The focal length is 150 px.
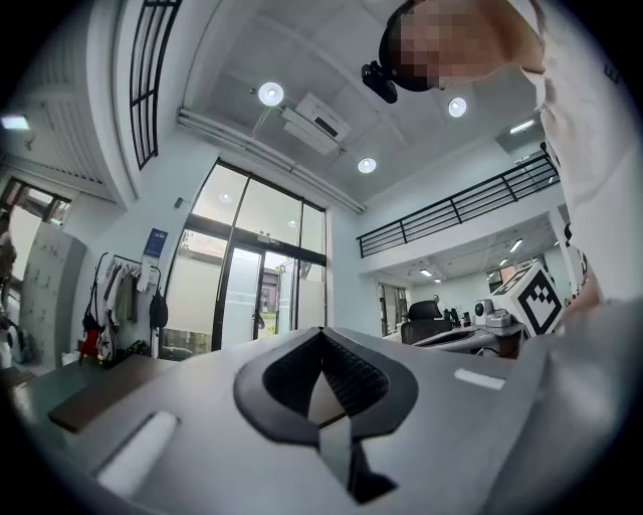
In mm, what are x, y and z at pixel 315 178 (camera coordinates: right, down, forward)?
(-156, -2152, 4065)

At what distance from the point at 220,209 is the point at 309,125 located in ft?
9.134

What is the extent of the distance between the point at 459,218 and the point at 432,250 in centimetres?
106.6

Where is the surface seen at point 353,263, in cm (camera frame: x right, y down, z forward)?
(98.8, 27.2, 469.4)

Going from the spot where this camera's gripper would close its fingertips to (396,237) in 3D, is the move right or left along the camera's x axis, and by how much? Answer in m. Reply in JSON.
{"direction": "right", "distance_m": 2.182}

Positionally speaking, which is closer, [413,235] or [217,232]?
[217,232]

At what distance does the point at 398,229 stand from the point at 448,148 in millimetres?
3108

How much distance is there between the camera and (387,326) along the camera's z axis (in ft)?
18.174

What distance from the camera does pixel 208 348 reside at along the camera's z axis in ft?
6.554

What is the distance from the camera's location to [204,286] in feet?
7.434

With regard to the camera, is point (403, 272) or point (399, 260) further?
point (403, 272)

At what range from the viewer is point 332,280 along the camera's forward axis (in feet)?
12.908

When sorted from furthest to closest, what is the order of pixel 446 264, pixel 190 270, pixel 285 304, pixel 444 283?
pixel 444 283
pixel 446 264
pixel 285 304
pixel 190 270

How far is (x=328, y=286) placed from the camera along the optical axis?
3990mm

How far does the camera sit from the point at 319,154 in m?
4.273

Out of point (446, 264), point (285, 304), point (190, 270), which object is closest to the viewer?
point (190, 270)

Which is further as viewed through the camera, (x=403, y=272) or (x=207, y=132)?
(x=403, y=272)

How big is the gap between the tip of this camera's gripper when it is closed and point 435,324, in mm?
1504

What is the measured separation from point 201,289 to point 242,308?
0.821m

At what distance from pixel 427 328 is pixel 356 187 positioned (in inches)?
203.59

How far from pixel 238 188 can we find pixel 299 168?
164.6 cm

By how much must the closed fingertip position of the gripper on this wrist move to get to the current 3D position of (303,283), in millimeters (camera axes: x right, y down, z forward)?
(-436, 649, 3547)

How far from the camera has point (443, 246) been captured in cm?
307.0

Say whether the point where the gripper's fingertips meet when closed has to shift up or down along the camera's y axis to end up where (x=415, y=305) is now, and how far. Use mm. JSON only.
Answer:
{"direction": "down", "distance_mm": 456}

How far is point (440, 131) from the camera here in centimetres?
294.2

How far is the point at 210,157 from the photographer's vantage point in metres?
2.552

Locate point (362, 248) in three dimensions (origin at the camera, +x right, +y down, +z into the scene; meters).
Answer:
(1.381, -0.183, 5.073)
